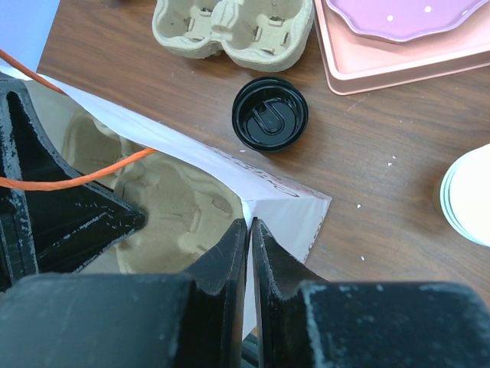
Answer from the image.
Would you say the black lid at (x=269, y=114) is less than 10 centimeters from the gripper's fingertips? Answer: no
